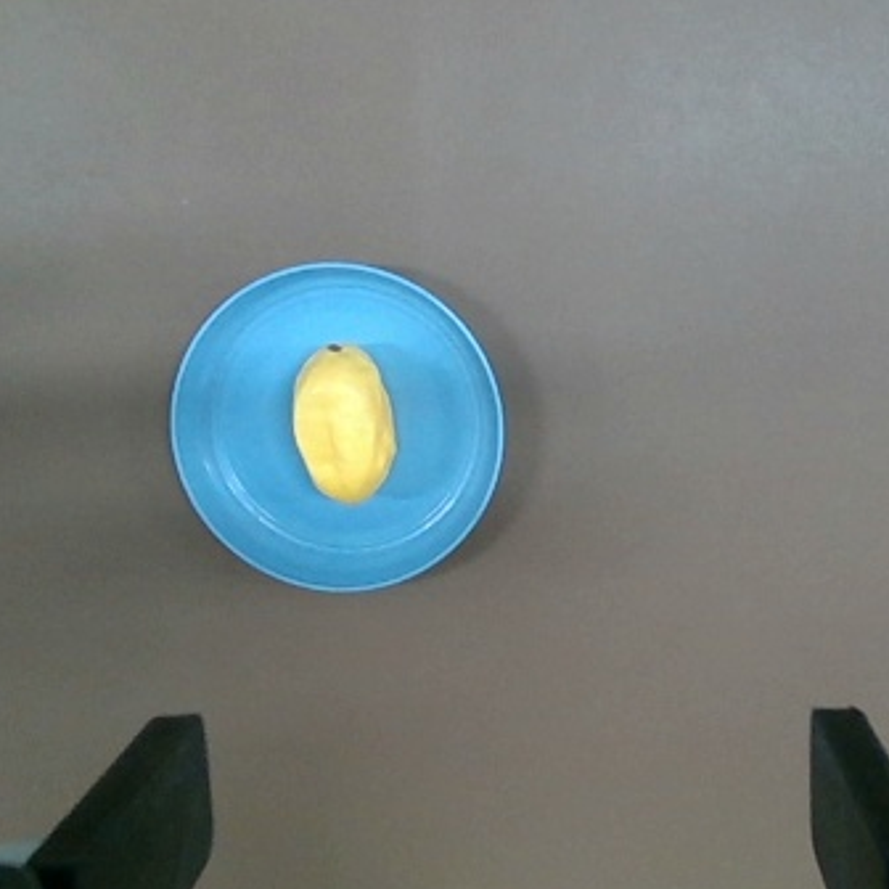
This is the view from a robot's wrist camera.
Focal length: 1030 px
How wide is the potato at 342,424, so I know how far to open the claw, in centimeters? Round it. Around 6 centimeters.
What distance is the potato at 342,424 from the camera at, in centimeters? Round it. Around 56 centimeters.
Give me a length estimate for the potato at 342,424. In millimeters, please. Around 89 millimeters.
